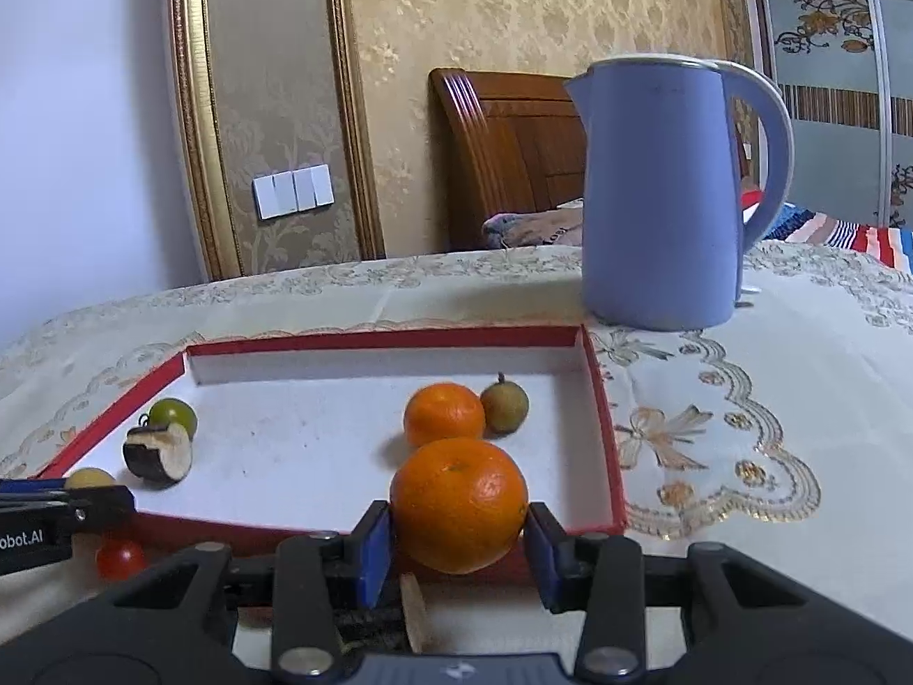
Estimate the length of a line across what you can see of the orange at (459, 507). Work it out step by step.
Real size ≈ 3.7 cm
Endpoints: (452, 439), (467, 572)
Size in pixels = √((467 - 452)² + (572 - 439)²) = 134 px
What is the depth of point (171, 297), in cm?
70.4
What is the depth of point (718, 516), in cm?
21.7
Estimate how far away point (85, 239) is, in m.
0.84
